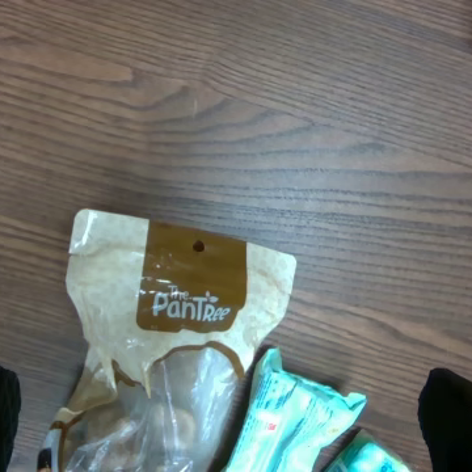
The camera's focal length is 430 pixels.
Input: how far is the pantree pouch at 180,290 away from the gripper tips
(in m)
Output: Around 0.16m to the pantree pouch at 180,290.
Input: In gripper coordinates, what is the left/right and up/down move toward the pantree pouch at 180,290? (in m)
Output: The gripper should go 0.02m to the left and 0.07m down.
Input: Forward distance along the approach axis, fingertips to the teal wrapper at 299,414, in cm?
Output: It's 13cm.
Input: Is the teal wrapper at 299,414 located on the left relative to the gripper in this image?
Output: nope
